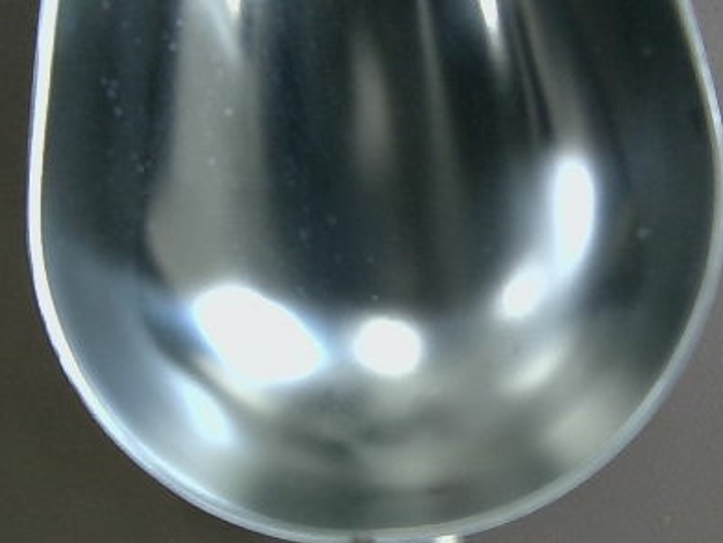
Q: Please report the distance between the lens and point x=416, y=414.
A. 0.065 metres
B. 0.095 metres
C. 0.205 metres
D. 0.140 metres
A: D. 0.140 metres
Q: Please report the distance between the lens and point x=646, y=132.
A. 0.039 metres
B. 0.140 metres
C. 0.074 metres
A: B. 0.140 metres
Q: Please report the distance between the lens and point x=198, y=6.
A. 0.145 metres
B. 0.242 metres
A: A. 0.145 metres
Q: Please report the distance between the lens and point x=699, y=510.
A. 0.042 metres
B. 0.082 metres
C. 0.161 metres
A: C. 0.161 metres
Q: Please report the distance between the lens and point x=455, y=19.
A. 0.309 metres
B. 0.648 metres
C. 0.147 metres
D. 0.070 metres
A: C. 0.147 metres
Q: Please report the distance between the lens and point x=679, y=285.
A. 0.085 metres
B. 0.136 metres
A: B. 0.136 metres
